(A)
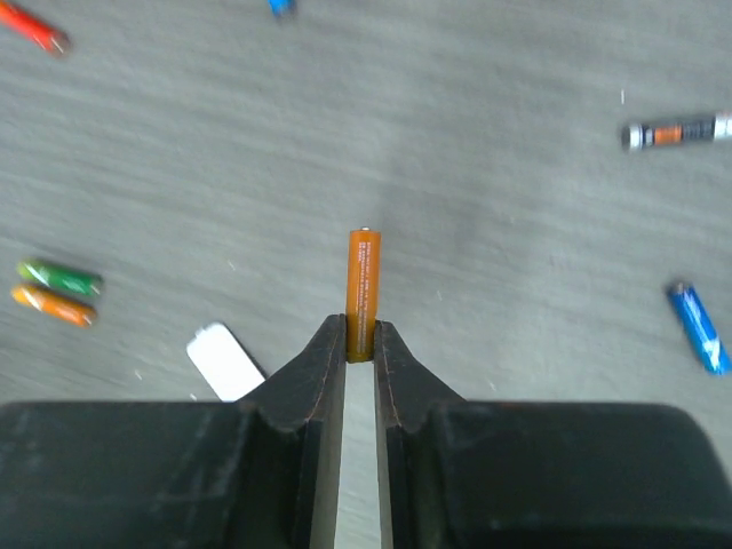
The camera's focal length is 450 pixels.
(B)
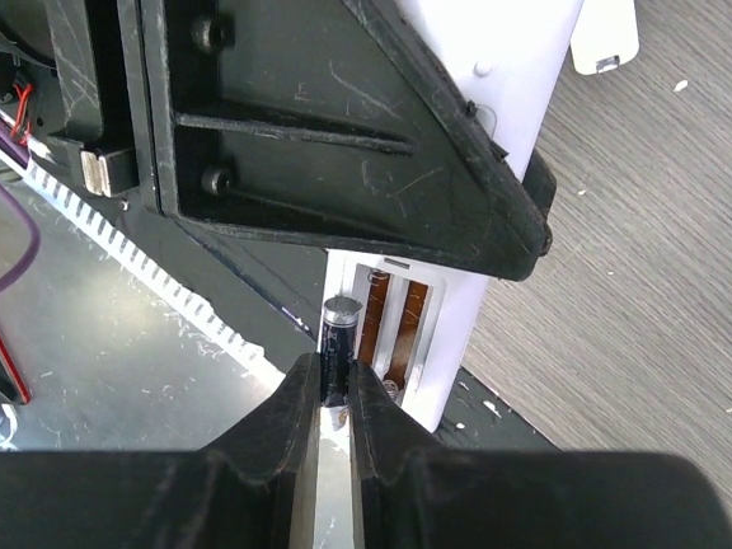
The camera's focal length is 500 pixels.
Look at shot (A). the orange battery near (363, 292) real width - 0.010 m.
